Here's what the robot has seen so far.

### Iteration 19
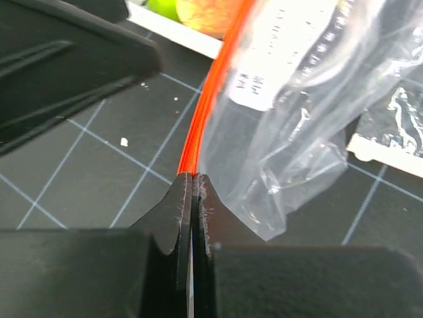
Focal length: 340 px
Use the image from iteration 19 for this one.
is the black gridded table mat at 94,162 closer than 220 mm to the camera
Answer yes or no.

no

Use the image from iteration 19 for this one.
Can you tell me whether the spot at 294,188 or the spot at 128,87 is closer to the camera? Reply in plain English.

Going with the spot at 128,87.


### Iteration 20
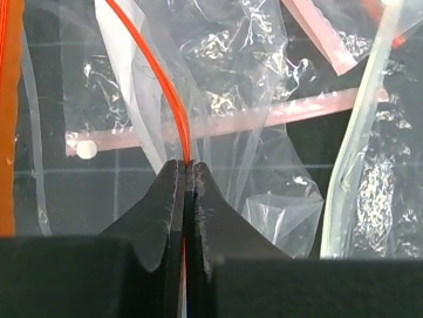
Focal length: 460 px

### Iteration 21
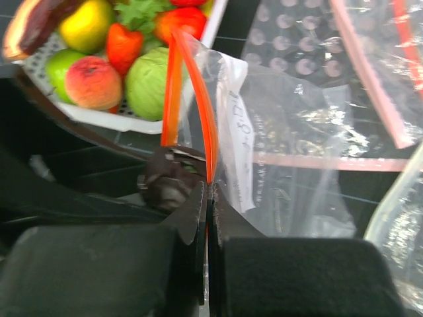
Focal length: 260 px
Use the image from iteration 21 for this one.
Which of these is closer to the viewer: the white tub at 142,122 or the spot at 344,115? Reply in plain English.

The white tub at 142,122 is in front.


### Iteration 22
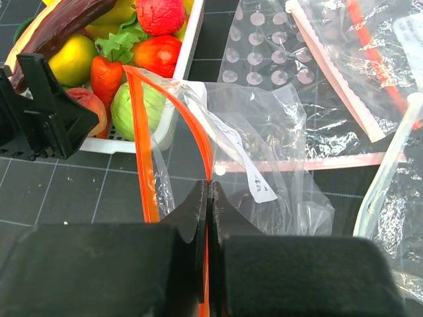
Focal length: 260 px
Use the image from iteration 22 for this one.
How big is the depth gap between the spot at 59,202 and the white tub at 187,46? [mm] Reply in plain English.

Looks like 84 mm.

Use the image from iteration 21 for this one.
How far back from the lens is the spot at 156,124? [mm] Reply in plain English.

The spot at 156,124 sits about 285 mm away.

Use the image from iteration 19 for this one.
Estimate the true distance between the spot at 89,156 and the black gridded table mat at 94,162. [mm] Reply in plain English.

About 10 mm, straight-line.

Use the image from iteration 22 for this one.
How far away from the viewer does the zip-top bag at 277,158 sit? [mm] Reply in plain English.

The depth is 360 mm.

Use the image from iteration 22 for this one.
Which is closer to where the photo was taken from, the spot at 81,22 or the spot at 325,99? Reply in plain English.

Closer: the spot at 81,22

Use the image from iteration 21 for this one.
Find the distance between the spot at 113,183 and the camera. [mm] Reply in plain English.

The depth is 180 mm.

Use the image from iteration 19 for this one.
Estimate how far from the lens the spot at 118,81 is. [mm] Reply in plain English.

Roughly 125 mm.

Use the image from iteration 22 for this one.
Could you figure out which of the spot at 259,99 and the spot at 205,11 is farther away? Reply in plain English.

It's the spot at 205,11.

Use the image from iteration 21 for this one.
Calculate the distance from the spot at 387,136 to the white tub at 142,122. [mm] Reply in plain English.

I'd say 308 mm.

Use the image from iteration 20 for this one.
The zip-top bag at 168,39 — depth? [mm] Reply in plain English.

Around 368 mm.

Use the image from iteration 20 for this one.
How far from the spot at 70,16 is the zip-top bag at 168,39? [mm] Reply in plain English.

Roughly 84 mm.

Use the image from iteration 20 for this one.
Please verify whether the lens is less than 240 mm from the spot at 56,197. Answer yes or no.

no

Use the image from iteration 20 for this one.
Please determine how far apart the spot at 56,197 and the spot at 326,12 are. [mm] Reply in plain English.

249 mm or so.

